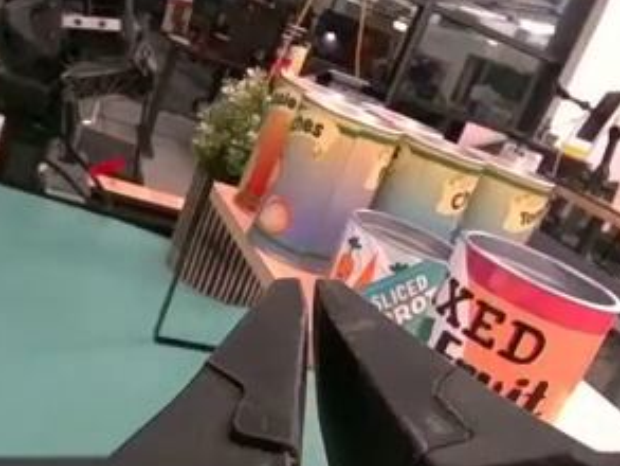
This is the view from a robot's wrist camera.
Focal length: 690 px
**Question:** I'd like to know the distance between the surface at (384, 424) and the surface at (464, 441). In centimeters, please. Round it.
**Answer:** Around 1 cm

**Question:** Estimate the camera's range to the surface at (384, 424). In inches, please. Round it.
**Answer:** Around 3 in

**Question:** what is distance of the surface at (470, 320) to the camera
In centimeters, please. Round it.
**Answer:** Around 35 cm

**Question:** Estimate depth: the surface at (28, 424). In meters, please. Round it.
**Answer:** Around 0.39 m

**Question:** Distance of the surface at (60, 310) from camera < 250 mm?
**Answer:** No

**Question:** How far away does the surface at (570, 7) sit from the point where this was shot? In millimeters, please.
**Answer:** Around 5004 mm

